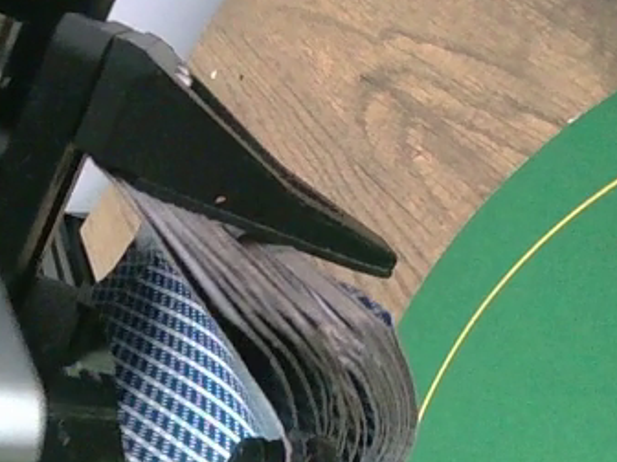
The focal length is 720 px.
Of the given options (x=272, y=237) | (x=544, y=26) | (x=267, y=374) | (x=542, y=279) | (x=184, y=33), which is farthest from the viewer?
(x=184, y=33)

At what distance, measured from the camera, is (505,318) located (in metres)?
0.323

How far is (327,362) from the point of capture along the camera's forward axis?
118 mm

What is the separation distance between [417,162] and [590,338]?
13.5 centimetres

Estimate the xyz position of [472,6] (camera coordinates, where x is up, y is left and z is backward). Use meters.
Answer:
(0.122, -0.089, -0.390)

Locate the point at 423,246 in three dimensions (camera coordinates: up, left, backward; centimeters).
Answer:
(-0.8, -5.8, -37.0)

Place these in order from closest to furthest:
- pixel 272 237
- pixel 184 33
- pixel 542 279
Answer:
pixel 272 237 → pixel 542 279 → pixel 184 33

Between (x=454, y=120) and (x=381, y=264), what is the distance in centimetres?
23.6

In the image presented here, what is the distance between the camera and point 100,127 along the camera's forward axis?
0.118 meters

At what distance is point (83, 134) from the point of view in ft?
0.386

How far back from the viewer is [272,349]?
115 millimetres

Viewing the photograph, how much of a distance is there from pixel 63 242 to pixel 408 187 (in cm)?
42.3

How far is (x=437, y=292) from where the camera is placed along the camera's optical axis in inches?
13.93

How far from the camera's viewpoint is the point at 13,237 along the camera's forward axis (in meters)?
0.119

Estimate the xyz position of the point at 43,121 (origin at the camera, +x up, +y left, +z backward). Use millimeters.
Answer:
(18, 43, -115)

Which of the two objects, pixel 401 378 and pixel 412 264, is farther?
pixel 412 264

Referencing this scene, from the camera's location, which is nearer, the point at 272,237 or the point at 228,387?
the point at 228,387

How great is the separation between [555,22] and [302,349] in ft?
0.942

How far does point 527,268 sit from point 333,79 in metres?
0.195

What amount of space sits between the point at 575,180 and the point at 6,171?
261 mm

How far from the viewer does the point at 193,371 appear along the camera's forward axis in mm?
122

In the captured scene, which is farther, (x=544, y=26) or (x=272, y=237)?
(x=544, y=26)

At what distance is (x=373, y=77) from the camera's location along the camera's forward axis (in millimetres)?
431
